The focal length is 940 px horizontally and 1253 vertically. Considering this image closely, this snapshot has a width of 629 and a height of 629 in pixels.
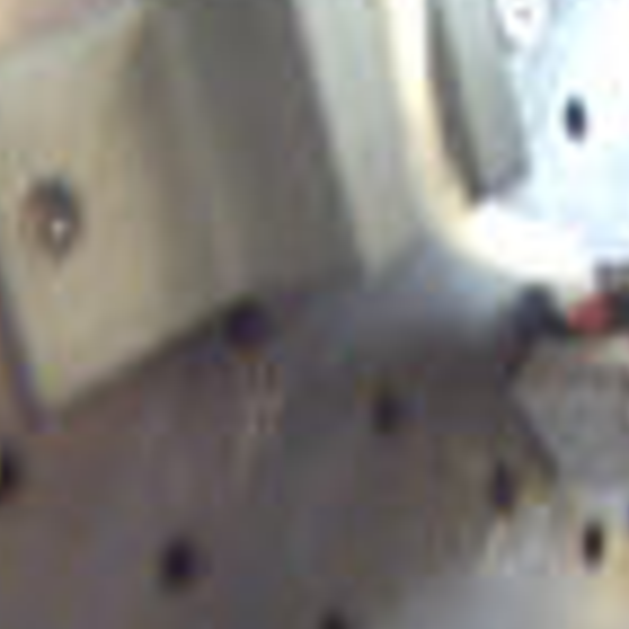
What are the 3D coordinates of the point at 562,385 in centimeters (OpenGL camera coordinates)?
(3.4, -0.7, -12.6)

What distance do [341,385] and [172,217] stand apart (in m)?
0.03

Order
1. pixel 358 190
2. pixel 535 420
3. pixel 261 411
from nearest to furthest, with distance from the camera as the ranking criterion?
1. pixel 358 190
2. pixel 261 411
3. pixel 535 420

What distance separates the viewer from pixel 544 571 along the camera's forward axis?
0.478ft

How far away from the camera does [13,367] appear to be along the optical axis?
9.8cm

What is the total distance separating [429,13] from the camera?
0.330 feet

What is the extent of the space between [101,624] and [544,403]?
0.221 feet

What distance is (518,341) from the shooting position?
0.470ft

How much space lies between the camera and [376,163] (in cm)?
9.2

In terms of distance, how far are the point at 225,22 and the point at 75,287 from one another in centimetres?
2.7

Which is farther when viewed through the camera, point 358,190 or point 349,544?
point 349,544

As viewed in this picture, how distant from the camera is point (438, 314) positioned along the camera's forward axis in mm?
133

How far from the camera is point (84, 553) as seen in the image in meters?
0.10

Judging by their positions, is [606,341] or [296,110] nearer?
[296,110]

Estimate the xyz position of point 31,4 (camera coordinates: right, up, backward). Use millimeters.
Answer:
(-32, 26, -100)

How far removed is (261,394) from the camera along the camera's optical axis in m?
0.12

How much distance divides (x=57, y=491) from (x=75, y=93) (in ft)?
0.11

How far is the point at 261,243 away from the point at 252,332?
18 millimetres

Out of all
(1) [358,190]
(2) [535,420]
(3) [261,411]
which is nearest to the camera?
(1) [358,190]

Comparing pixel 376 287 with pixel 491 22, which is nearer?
pixel 491 22

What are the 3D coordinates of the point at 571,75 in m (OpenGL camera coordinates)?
(0.043, 0.031, -0.152)

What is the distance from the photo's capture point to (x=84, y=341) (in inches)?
3.91

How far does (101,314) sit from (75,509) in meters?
0.02
